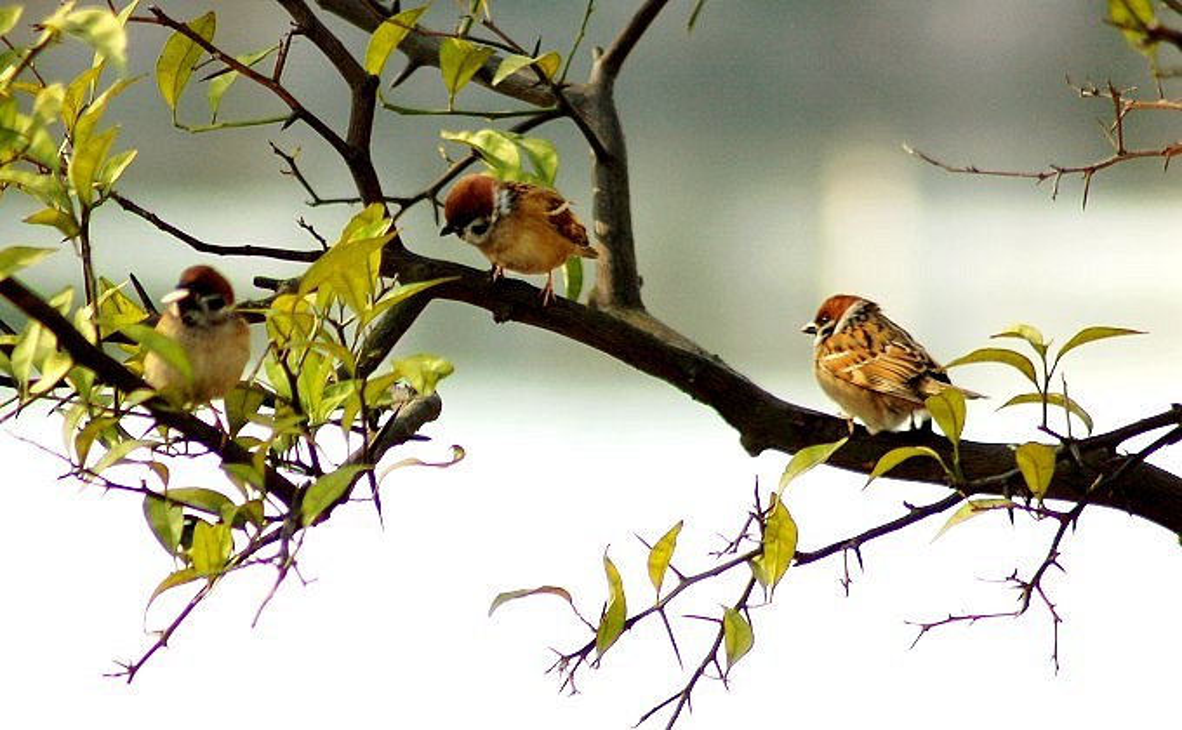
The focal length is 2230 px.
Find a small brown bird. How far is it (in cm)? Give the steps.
Position in the image: (873, 364)
Edge pixels: (817, 315), (923, 409)
Span in pixels = sqrt((923 - 817)**2 + (409 - 315)**2) = 142 px
True span ~ 9.5 cm
Depth = focal length * true span / span in pixels = 2230 * 9.5 / 142 = 149.2 cm
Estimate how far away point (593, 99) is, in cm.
124.2
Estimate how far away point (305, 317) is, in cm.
90.5
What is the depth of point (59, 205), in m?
0.92
